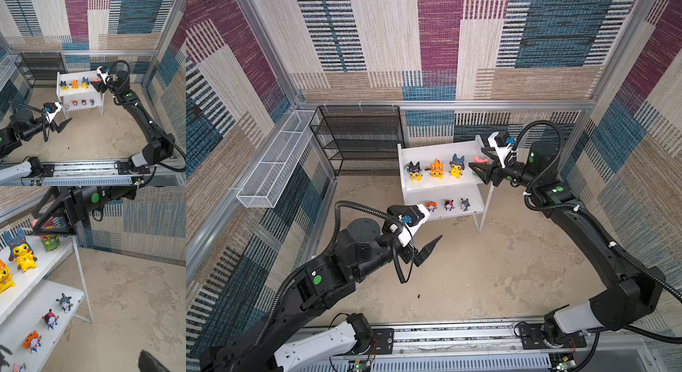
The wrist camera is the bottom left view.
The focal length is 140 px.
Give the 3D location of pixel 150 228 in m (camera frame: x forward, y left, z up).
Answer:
(0.727, -0.270, 0.230)

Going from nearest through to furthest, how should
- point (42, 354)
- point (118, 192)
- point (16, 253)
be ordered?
point (16, 253) → point (118, 192) → point (42, 354)

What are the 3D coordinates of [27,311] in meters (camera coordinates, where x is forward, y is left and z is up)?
(0.415, 0.209, -0.097)

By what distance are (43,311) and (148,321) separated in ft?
1.217

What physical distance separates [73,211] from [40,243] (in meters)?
0.151

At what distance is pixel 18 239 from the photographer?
0.234m

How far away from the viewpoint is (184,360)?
43.7 cm

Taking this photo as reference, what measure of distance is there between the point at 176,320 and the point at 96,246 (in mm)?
636

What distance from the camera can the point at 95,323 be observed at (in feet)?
1.796

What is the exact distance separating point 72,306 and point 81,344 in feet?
0.549

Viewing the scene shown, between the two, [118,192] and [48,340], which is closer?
[118,192]

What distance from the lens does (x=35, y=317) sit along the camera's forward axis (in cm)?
39.7

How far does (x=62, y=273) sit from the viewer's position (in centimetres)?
81.3

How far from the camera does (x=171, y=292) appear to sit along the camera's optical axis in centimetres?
60.9

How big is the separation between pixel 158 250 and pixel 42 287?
2.012 feet

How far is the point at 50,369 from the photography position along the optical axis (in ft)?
1.456

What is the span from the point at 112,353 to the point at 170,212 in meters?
0.580

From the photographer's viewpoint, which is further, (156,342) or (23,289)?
(156,342)

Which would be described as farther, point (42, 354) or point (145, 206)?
point (145, 206)

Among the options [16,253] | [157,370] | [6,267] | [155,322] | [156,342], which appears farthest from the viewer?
[155,322]

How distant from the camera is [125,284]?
673 mm

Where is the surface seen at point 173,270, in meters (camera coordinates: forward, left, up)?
(0.695, -0.355, 0.037)

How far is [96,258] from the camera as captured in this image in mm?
858
